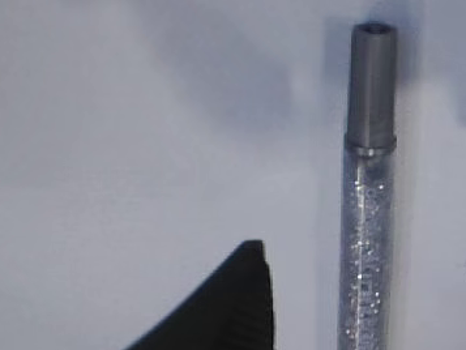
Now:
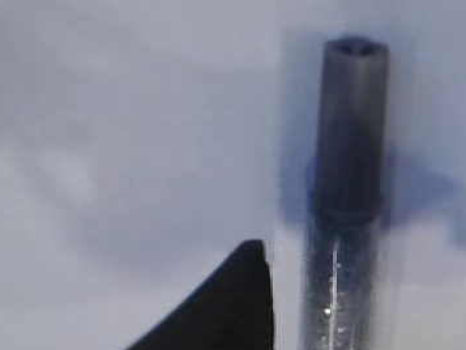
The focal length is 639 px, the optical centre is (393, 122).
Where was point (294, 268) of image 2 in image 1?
[334, 194]
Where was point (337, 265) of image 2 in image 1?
[364, 186]
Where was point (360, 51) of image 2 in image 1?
[379, 31]
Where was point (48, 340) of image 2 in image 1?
[157, 249]
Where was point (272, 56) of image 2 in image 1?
[316, 36]
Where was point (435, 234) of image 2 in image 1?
[437, 168]
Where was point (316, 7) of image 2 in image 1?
[347, 0]
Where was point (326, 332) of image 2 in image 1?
[357, 238]
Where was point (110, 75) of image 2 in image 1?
[204, 50]
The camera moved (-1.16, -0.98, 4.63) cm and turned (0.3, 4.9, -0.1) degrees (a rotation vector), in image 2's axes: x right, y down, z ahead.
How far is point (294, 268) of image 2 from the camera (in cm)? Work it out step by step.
In image 1: (334, 194)
Lens distortion: small
With the camera's turn undone = (334, 194) rotated by (-0.3, -4.9, 0.1) degrees = (278, 198)
Disparity in y = 198 - 268 = -70 px
Pixels from centre = 198 - 122 = 76 px
Depth = (focal length * move down - pixels from centre * move ahead) / disparity = (639 * (-0.98) - 76 * 4.63) / (-70) = (-626.22 - 351.88) / (-70) = -978.1 / (-70) = 14.0 cm
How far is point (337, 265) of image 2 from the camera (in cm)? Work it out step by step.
In image 1: (364, 186)
Lens distortion: small
With the camera's turn undone = (364, 186) rotated by (-0.3, -4.9, 0.1) degrees = (309, 190)
Disparity in y = 190 - 265 = -75 px
Pixels from centre = 190 - 122 = 68 px
Depth = (focal length * move down - pixels from centre * move ahead) / disparity = (639 * (-0.98) - 68 * 4.63) / (-75) = (-626.22 - 314.84) / (-75) = -941.06 / (-75) = 12.5 cm
